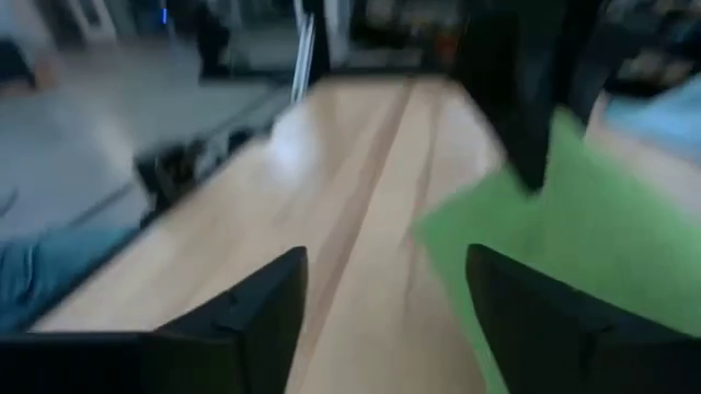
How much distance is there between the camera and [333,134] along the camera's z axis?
1.508ft

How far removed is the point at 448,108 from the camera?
0.50 meters

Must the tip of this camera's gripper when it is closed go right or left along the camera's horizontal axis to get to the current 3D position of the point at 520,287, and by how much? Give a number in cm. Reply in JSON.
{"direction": "right", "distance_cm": 2.6}

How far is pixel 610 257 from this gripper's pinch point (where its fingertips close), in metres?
0.09

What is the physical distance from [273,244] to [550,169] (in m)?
0.20

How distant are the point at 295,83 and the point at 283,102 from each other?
4.0 cm

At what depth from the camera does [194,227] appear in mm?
311

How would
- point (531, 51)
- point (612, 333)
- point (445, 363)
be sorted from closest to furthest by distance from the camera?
point (612, 333)
point (531, 51)
point (445, 363)

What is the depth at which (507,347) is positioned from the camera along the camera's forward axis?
8.3 cm

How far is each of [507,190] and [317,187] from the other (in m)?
0.22

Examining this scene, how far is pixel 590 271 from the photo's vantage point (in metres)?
0.14

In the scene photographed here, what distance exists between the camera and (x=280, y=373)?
0.08m

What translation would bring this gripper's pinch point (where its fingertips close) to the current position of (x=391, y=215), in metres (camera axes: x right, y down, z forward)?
(0.023, -0.004, 0.190)

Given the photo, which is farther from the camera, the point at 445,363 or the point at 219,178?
the point at 219,178

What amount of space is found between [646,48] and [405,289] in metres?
0.18

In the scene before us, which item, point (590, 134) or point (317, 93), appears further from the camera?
point (317, 93)

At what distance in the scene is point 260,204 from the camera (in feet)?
1.10

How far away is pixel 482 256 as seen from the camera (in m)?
0.10

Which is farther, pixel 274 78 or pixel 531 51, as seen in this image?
pixel 274 78

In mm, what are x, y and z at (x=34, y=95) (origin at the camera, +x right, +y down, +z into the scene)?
(-3081, -993, 3401)

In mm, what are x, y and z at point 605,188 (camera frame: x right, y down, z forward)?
(100, -4, 139)

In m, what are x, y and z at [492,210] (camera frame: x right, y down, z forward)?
(0.064, 0.006, 0.161)

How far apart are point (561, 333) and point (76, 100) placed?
13.954 feet

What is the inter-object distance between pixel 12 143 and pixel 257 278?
3.61 m

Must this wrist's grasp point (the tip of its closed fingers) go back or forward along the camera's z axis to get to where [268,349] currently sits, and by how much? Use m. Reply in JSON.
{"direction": "back", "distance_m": 0.038}

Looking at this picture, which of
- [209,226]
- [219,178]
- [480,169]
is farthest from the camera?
[219,178]

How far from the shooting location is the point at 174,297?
24.2cm
